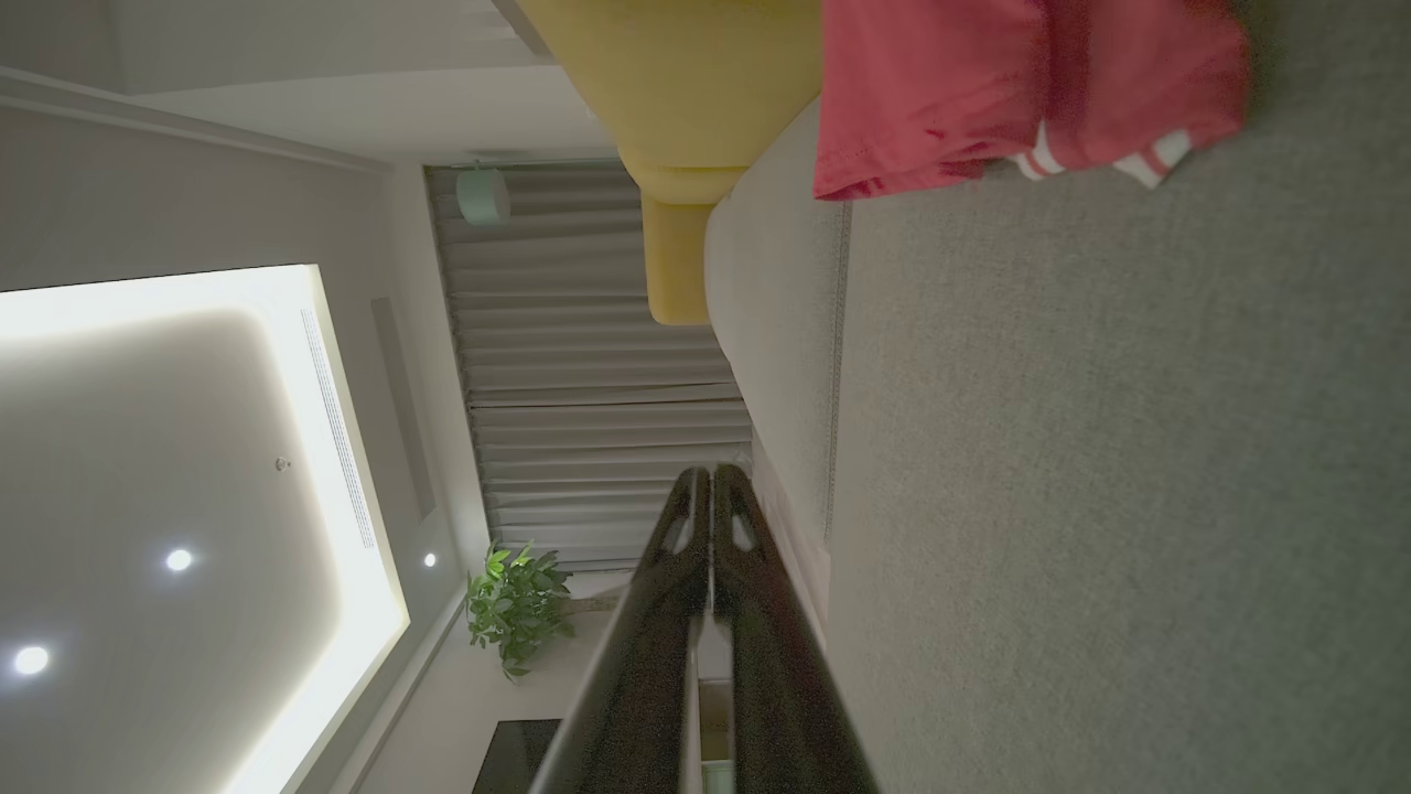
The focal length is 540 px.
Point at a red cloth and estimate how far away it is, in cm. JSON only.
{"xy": [948, 70], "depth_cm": 14.0}
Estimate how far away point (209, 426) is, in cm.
223.1
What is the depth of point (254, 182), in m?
2.31
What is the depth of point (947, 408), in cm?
22.1
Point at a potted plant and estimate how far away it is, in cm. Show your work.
Location: (521, 604)
Edge pixels: (483, 647), (558, 570)
Apparent size = √((558 − 483)² + (647 − 570)²) = 107 px
Physical size ≈ 68.1 cm
Distance from the camera = focal length × physical size / apparent size = 540 × 68.1 / 107 = 343.7 cm
